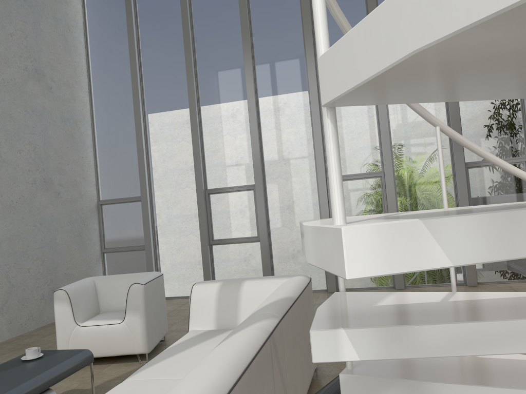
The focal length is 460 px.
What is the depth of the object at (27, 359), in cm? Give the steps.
Endpoints: (20, 358), (43, 355)
Actual size ≈ 15.1 cm
Size in pixels = √((43 - 20)² + (358 - 355)²) = 23 px
Distance from the camera = focal length · actual size / size in pixels = 460 · 15.1 / 23 = 302.0 cm
